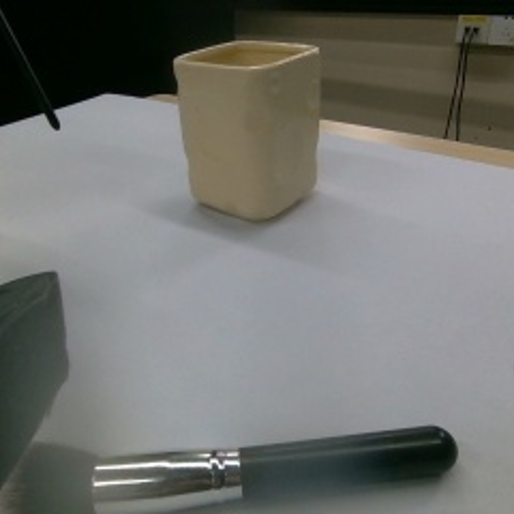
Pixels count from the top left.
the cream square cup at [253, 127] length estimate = 5 inches
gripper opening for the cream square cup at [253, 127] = 4 inches
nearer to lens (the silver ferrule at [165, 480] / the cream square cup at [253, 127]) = the silver ferrule
